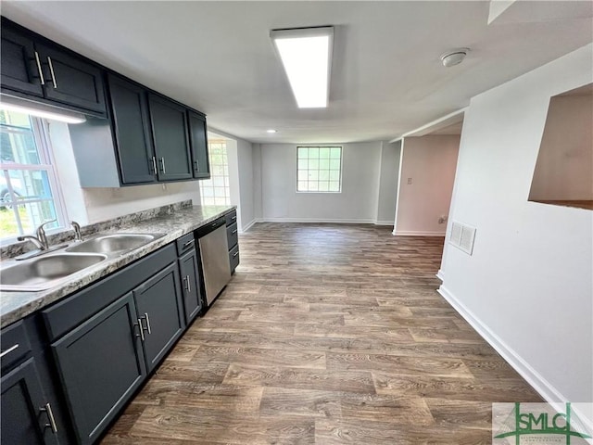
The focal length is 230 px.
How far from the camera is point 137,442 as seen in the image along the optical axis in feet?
4.20

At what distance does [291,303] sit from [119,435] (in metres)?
1.64

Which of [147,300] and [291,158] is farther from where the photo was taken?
[291,158]

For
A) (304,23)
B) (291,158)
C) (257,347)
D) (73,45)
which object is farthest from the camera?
(291,158)

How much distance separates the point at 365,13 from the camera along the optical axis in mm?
1052

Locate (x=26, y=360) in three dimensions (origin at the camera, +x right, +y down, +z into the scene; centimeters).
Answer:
(-109, 55, 92)

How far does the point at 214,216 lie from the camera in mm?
2627

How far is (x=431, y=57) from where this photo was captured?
4.77 feet

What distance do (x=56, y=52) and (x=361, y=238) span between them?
4.87 meters

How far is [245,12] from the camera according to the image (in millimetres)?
1044

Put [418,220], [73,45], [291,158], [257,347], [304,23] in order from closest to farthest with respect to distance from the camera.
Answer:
1. [304,23]
2. [73,45]
3. [257,347]
4. [418,220]
5. [291,158]

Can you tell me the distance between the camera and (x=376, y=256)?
4.04 meters

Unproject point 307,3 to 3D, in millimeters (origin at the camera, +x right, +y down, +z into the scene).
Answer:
(46, -939, 981)

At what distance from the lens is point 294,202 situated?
6504 millimetres

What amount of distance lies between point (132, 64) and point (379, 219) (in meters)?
5.86

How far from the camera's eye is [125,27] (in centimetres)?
115

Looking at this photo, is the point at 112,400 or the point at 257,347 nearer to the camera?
the point at 112,400

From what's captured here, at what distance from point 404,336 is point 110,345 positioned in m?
2.22

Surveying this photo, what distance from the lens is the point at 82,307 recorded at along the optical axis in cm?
113

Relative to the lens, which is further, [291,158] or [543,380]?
[291,158]

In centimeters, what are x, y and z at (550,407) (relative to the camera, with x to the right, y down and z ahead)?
(163, 118, 146)

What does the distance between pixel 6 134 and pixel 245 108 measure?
6.17 ft

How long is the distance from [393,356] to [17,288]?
2.35m
